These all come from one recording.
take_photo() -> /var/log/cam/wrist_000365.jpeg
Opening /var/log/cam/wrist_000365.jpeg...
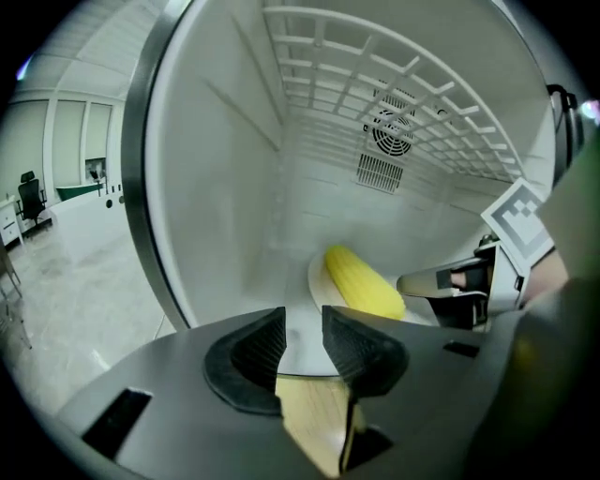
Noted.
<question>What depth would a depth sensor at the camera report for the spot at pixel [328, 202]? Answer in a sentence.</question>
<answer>The distance from the camera to the spot at pixel [328, 202] comes out to 247 mm.</answer>
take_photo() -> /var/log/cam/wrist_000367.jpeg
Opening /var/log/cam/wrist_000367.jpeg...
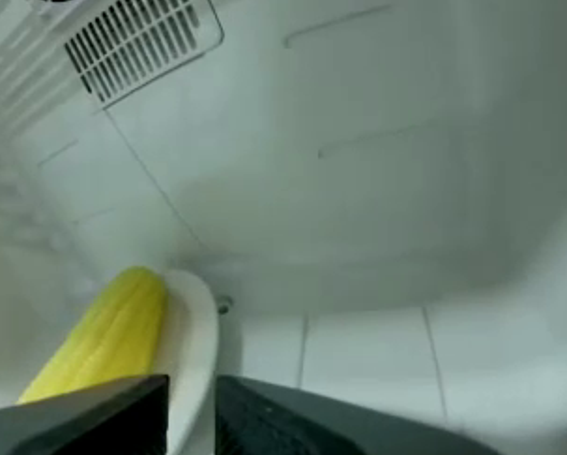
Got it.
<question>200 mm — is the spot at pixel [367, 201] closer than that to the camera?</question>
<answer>yes</answer>
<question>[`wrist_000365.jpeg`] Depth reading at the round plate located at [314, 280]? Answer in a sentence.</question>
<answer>The camera sees the round plate located at [314, 280] at a depth of 206 mm.</answer>
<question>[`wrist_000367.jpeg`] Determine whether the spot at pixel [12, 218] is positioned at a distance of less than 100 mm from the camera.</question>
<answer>no</answer>
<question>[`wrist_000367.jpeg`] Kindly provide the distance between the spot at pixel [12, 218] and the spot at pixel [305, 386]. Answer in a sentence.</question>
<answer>In the real scene, the spot at pixel [12, 218] and the spot at pixel [305, 386] are separated by 274 mm, point to point.</answer>
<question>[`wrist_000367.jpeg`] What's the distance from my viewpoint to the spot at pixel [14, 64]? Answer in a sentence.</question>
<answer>The spot at pixel [14, 64] is at a depth of 130 mm.</answer>
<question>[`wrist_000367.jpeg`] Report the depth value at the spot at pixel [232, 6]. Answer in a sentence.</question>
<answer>The photo places the spot at pixel [232, 6] at a depth of 123 mm.</answer>
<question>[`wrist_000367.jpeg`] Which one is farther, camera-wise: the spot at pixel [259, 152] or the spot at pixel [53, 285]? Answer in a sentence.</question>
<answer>Between the spot at pixel [259, 152] and the spot at pixel [53, 285], the object deeper in the scene is the spot at pixel [53, 285].</answer>
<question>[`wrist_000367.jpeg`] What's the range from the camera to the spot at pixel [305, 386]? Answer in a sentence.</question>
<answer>In camera coordinates, the spot at pixel [305, 386] has a depth of 126 mm.</answer>
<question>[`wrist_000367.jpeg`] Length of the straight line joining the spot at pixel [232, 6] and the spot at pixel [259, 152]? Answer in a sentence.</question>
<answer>The vector from the spot at pixel [232, 6] to the spot at pixel [259, 152] has a length of 79 mm.</answer>
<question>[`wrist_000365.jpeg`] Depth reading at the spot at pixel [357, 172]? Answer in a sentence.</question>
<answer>The distance between the lens and the spot at pixel [357, 172] is 225 mm.</answer>
